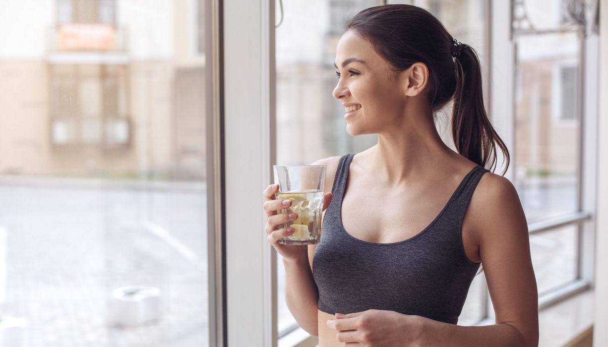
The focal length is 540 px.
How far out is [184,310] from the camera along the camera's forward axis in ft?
5.31

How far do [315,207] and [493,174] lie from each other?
414 mm

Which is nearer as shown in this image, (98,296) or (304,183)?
(304,183)

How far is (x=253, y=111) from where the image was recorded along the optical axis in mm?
1551

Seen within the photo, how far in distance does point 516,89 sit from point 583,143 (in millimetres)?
1460

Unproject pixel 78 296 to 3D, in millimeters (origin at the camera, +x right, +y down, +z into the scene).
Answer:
(-539, 293, 1294)

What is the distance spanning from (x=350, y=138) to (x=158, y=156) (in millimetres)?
1426

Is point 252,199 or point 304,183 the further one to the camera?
point 252,199

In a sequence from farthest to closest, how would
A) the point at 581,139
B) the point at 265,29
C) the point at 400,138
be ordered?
the point at 581,139 → the point at 265,29 → the point at 400,138

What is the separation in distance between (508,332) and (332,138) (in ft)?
6.93

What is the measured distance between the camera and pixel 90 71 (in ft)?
4.25

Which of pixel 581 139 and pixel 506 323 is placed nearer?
pixel 506 323

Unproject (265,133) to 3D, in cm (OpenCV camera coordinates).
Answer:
(-11, -12, 154)

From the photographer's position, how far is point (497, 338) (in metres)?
1.10

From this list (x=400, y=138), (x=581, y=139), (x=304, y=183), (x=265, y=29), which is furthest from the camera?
(x=581, y=139)

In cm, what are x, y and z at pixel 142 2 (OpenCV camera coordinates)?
(-43, -45, 143)

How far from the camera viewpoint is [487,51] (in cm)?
310

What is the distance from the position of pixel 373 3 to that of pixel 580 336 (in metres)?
2.18

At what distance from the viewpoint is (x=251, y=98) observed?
155cm

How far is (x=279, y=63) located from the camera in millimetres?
2039

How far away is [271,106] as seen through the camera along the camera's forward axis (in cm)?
155

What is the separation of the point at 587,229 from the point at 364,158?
3.61 metres

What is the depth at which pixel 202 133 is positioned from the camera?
1608mm
